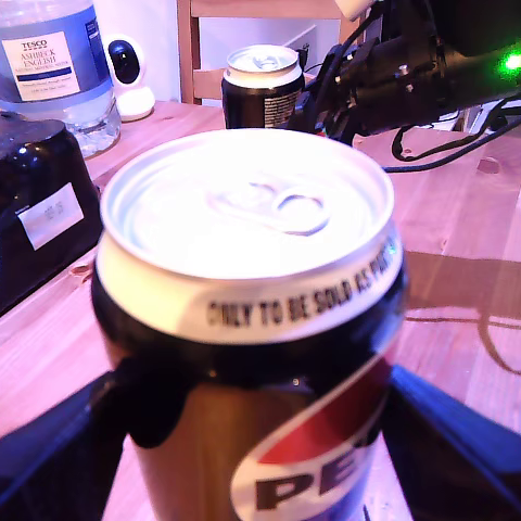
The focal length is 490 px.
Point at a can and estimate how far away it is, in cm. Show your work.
Pixel: (263, 84)
Edge pixels: (221, 87), (304, 85)
Size in the image = sqrt((304 - 221)^2 + (87 - 85)^2) = 83 px
Actual size ≈ 6.3 cm
Distance from the camera = focal length * actual size / size in the image = 490 * 6.3 / 83 = 37.2 cm
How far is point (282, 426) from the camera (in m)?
0.09
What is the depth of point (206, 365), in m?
0.08
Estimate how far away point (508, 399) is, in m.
0.32
